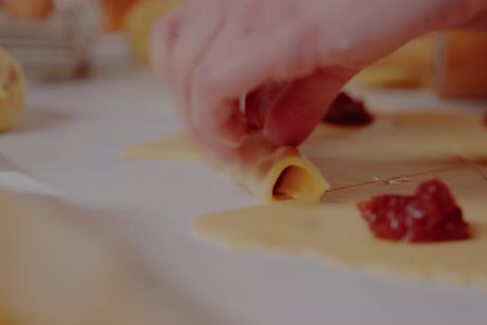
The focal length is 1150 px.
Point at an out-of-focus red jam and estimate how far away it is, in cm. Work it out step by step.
Position in the image: (417, 215)
Endpoints: (361, 213), (461, 216)
Size in the image = sqrt((461 - 361)^2 + (216 - 213)^2) = 100 px
Physical size: about 3.9 cm
Depth = focal length * physical size / size in the image = 1150 * 3.9 / 100 = 44.9 cm
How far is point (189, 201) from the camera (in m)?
0.500
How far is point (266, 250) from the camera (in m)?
0.442
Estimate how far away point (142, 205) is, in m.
0.495
